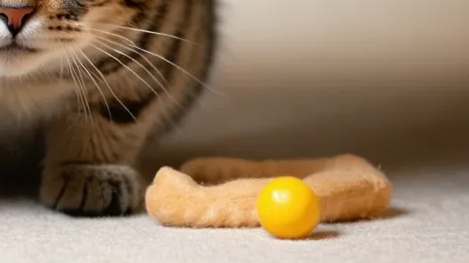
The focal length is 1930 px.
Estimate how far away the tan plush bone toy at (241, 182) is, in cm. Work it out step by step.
Edges: (144, 194), (391, 188)
Real span ≈ 7.4 cm
Span in the image = √((391 - 144)² + (194 - 188)²) = 247 px
Distance from the camera = focal length · real span / span in the image = 1930 · 7.4 / 247 = 57.8 cm
